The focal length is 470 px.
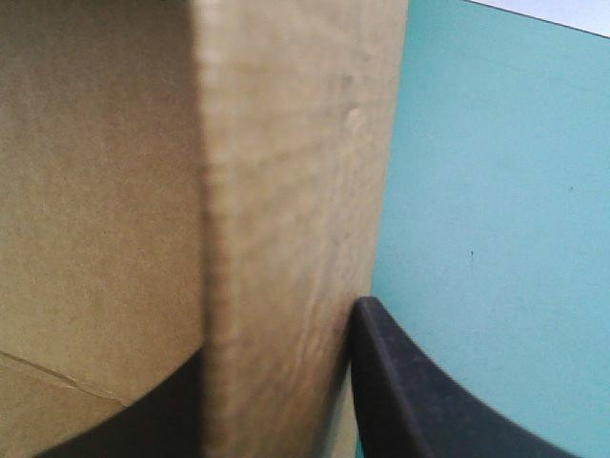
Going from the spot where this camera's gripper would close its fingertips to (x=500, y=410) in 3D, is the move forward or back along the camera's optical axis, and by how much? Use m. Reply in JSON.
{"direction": "forward", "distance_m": 0.185}

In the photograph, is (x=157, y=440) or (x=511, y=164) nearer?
(x=157, y=440)

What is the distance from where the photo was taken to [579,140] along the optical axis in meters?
0.360

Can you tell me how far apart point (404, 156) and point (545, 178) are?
0.104 metres

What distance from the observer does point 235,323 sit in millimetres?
59

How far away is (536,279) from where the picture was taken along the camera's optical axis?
0.331 meters

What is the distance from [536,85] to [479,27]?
0.073 meters

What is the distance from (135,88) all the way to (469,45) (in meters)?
0.333

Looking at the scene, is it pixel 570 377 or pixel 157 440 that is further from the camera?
pixel 570 377

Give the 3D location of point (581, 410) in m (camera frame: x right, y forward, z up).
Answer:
(0.175, 0.299, -0.129)

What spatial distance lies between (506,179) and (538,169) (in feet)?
0.080

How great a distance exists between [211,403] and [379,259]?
301 millimetres

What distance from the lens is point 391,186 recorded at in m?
0.373

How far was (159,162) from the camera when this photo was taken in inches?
6.34

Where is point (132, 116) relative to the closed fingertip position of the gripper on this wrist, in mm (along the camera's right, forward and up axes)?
(-59, 36, 62)

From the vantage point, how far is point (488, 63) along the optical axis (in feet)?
1.298

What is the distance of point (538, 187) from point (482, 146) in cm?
5.1

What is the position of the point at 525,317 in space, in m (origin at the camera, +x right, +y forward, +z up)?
(0.151, 0.324, -0.075)

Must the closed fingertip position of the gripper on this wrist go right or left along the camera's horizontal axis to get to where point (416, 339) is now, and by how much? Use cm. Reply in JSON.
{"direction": "right", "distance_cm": 7.8}

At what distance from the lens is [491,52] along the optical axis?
1.310 ft

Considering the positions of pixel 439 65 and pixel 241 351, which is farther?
pixel 439 65

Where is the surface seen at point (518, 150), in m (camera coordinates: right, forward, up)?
(0.165, 0.365, 0.044)

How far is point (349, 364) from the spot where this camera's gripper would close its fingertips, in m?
0.014

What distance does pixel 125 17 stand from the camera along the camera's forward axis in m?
0.150

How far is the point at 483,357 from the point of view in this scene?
1.048 feet
